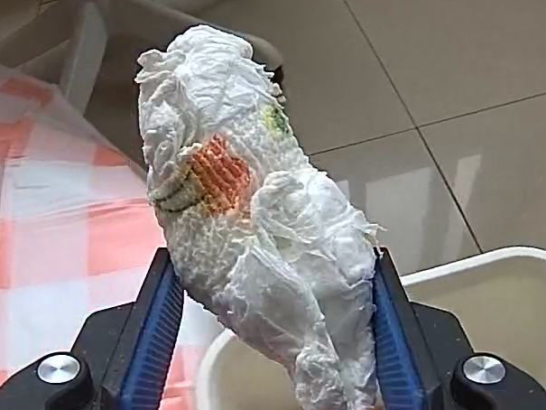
Q: how wide would u say the white tissue is
(in m) Digits only.
A: 0.037
Q: distance from the white plastic bin located at x=523, y=306 to the white tissue located at x=267, y=241? (in m) Digits only.
A: 0.270
